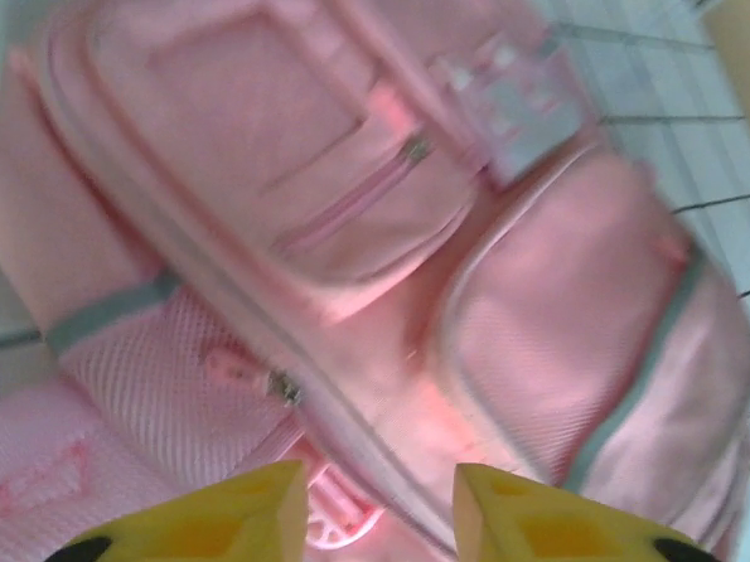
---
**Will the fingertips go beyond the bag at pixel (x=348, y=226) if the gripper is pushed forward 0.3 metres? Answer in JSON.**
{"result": true}

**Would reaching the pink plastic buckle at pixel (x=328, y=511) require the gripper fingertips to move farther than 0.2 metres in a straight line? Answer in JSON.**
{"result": false}

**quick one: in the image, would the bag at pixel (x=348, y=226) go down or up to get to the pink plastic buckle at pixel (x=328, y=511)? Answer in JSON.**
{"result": "down"}

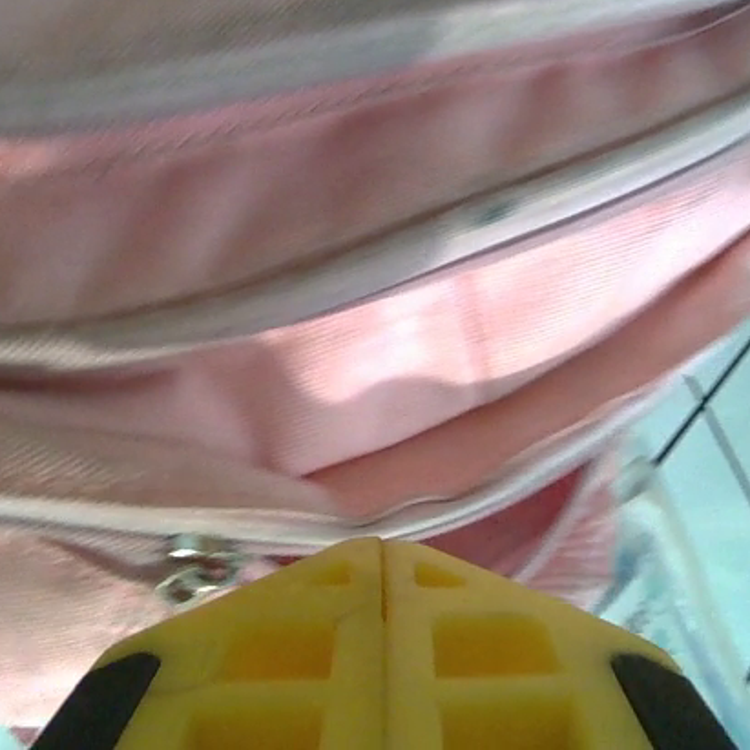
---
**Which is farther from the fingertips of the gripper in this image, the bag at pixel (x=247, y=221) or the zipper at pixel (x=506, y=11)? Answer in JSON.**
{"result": "zipper"}

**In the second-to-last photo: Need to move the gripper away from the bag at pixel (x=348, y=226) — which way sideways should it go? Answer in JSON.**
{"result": "right"}

